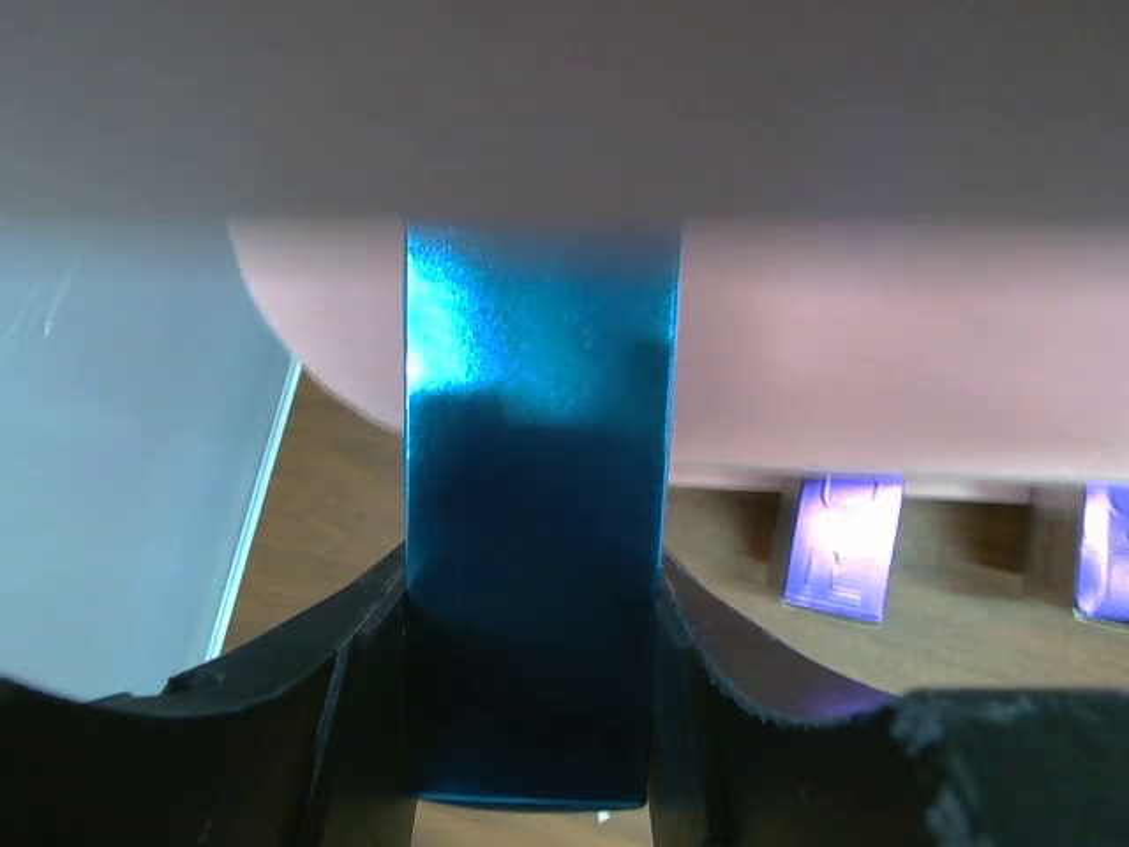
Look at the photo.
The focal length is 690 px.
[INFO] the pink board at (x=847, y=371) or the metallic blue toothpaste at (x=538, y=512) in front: metallic blue toothpaste
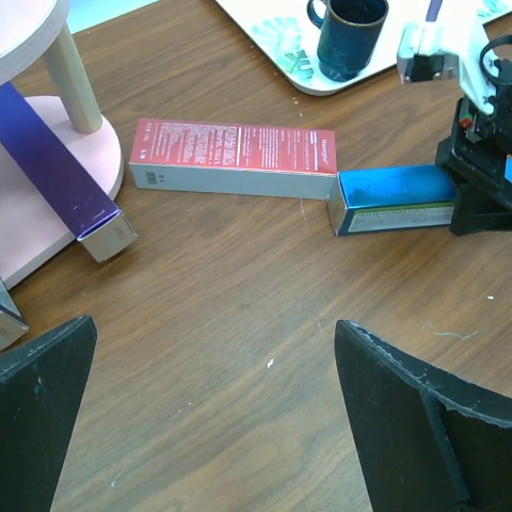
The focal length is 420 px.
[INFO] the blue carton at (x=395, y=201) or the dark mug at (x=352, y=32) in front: blue carton
